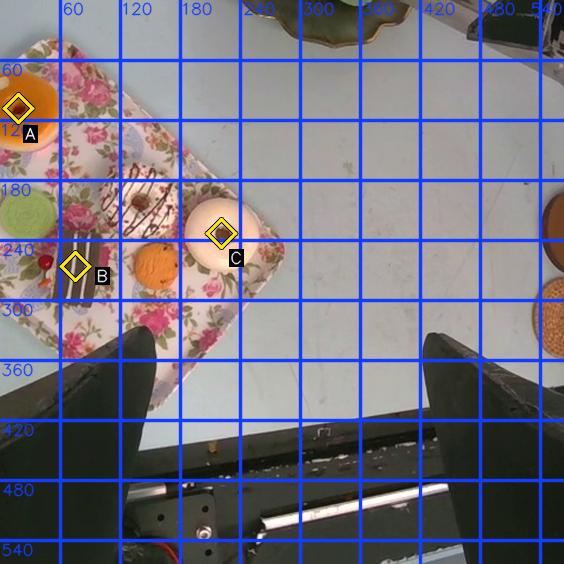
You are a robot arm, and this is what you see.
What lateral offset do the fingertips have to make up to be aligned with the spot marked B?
18.1 cm to the left
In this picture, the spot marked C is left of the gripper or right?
left
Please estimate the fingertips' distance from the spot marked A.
39.1 cm
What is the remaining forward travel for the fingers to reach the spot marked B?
20.3 cm
